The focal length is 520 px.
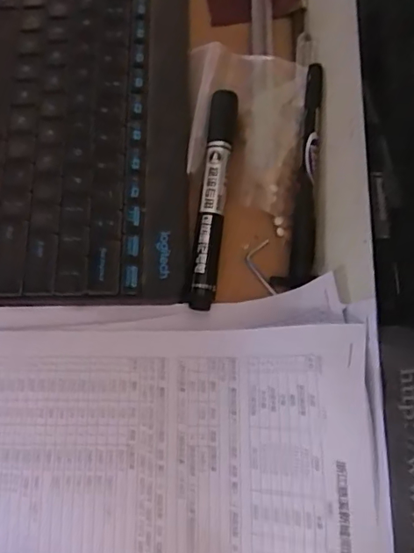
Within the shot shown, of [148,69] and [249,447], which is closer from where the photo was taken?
[249,447]

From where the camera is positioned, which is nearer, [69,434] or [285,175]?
[69,434]

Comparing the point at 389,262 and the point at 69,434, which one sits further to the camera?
the point at 389,262

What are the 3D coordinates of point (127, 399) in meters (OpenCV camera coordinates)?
(-0.045, 0.071, 0.297)

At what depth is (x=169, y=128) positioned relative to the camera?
32.9cm

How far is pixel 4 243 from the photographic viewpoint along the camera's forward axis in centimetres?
31.2

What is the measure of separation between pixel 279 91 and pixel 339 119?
4.8 centimetres

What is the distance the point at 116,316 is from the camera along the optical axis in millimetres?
313

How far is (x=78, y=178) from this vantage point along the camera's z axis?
32.0 centimetres

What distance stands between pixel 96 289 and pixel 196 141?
11.0cm

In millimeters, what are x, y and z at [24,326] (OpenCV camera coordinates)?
(-109, 30, 309)

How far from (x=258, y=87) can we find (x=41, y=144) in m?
0.148

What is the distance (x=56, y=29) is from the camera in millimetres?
353

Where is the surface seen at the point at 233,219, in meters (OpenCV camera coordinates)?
(0.017, -0.035, 0.327)

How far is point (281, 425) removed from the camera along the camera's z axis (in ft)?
0.903

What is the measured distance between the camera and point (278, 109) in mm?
342

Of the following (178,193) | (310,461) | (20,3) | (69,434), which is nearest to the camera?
(310,461)

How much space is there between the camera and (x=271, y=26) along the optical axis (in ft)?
1.237

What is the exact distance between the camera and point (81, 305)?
1.025 ft

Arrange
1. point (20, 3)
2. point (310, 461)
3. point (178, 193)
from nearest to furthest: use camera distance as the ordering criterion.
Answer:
point (310, 461) < point (178, 193) < point (20, 3)

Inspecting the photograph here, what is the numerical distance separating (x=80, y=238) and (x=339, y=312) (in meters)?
0.156

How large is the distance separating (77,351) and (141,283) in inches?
2.17

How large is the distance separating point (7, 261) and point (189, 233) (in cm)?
11.0
